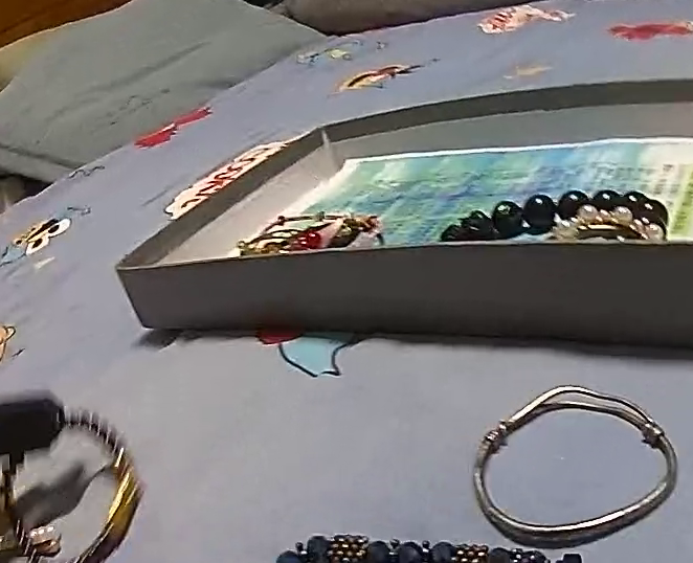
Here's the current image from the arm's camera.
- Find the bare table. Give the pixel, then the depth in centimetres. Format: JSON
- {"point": null, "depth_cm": null}
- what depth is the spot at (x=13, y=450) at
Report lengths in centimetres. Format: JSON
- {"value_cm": 19.6}
